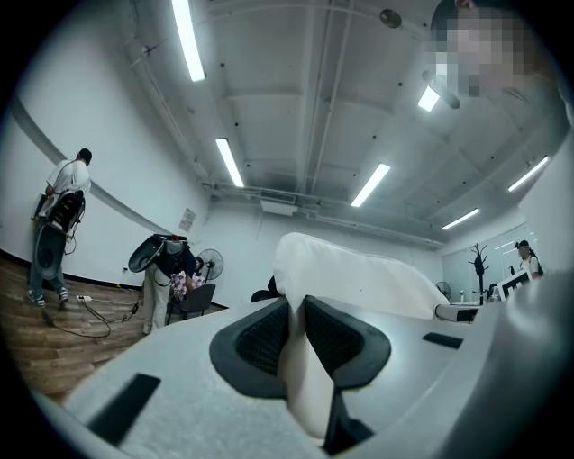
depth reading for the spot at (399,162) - 220 centimetres
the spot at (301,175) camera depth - 293 centimetres
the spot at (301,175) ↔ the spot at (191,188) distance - 278 centimetres
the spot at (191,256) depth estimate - 144 centimetres
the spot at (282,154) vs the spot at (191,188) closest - the spot at (282,154)
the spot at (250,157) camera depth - 280 centimetres
